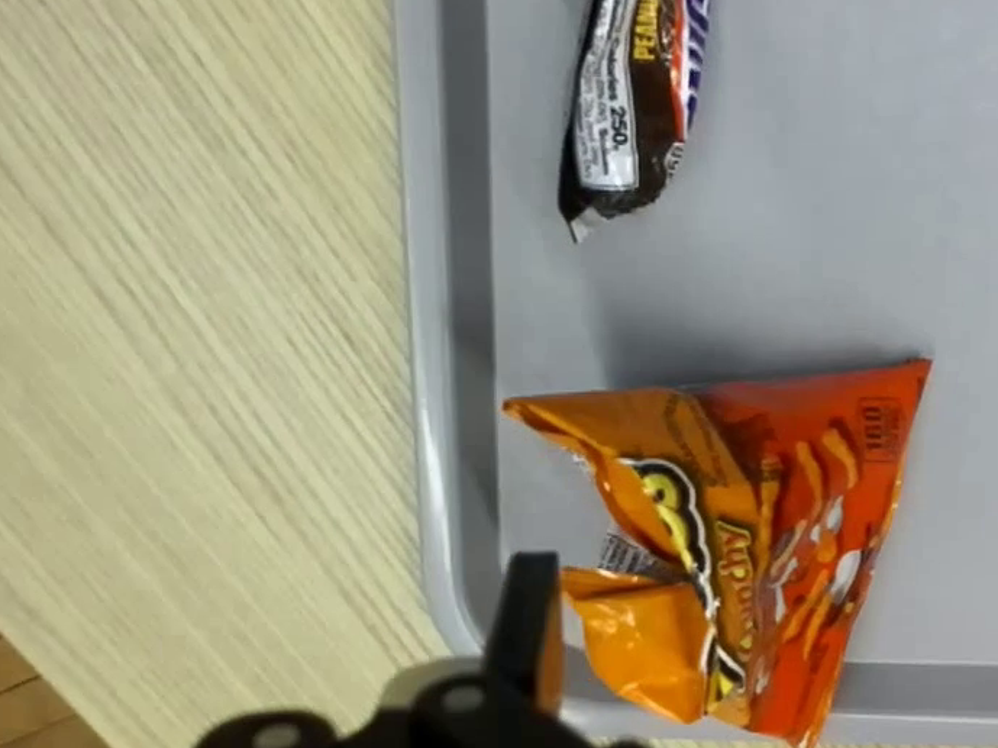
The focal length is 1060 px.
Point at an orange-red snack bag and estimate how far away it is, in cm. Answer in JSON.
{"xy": [743, 468], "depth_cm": 24.6}
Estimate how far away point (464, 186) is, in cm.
26.9
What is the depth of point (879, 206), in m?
0.28
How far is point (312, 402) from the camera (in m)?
0.30
